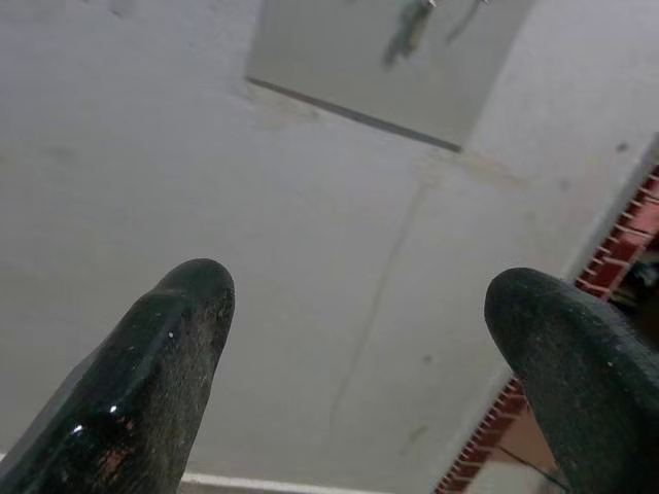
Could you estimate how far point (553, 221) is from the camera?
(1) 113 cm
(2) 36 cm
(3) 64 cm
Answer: 3
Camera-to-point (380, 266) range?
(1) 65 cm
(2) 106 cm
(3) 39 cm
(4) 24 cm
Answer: 1
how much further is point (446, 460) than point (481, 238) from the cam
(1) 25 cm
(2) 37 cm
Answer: 1
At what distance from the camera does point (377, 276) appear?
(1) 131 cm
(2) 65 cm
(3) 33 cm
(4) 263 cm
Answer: 2
